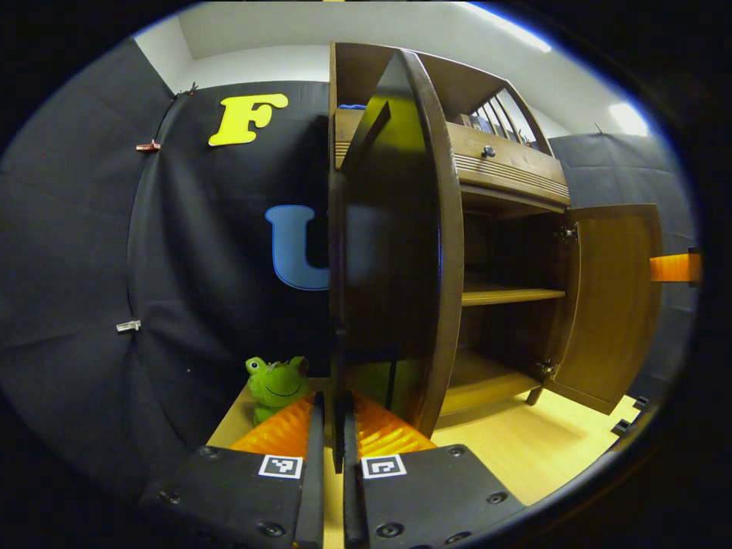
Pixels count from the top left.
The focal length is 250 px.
Operator: If I'm looking through this camera, how far away is the point at column 527, row 359, in inches?
Robot: 22.1 inches
Operator: Give me the depth of the point at column 495, row 163. Give it in inches.
Robot: 15.1 inches
Operator: Depth of the point at column 258, row 334 from the viewer, in inches?
Robot: 29.7 inches
Operator: Find the distance between the point at column 165, row 171 and the camera. Give it in inches.
Robot: 22.0 inches
Operator: Tell me how far it is between the point at column 527, row 359 and the point at column 409, row 306. Give it in inches.
Robot: 27.2 inches
